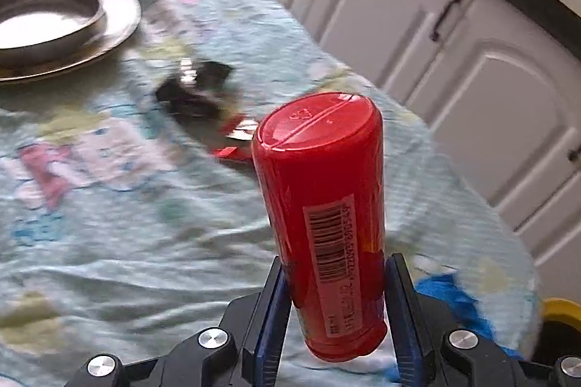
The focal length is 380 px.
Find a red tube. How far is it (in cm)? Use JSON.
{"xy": [319, 147], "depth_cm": 7.6}
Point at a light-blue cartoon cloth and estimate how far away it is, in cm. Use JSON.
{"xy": [28, 231], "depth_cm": 13.7}
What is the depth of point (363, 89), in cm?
35.9
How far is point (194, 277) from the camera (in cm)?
17.0
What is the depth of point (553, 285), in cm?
72.7
